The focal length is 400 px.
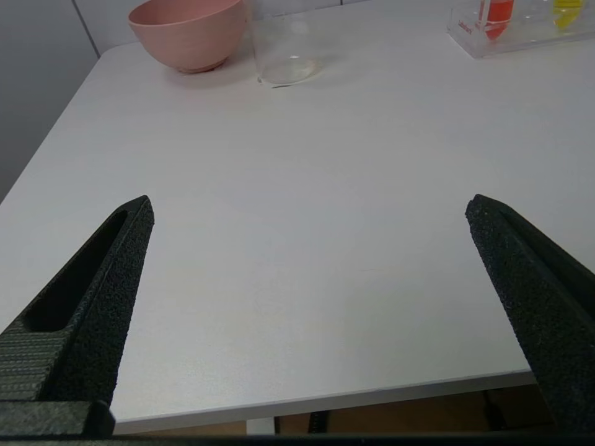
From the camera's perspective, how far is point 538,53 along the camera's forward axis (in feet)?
1.376

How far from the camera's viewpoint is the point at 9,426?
0.181 ft

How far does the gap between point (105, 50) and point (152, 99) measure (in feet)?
0.865

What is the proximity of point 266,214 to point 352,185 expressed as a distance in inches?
2.83

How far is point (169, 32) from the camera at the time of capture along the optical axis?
44.3 centimetres

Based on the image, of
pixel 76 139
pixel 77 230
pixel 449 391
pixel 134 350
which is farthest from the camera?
pixel 76 139

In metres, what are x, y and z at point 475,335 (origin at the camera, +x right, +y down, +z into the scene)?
(0.098, 0.062, 0.225)

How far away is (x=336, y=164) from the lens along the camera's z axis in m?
0.340

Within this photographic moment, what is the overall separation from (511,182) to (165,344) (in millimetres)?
268

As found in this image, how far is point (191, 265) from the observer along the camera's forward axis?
0.284 metres

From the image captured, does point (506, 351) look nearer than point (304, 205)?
Yes

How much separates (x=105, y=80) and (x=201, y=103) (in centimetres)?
17.7

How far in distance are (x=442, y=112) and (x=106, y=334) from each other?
0.359 m

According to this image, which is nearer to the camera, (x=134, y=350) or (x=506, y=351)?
(x=506, y=351)

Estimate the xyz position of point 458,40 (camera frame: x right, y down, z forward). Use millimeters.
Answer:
(184, -208, 459)

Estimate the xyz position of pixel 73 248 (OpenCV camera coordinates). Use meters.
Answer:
(-0.179, 0.020, 0.312)

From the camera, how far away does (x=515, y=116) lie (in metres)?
0.354

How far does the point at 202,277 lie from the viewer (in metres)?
0.275

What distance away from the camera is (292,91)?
17.02 inches

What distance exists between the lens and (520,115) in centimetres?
35.4

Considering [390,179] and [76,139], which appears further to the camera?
[76,139]

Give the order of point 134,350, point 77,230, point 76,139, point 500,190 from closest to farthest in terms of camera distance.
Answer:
1. point 134,350
2. point 500,190
3. point 77,230
4. point 76,139

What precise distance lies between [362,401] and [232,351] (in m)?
0.079
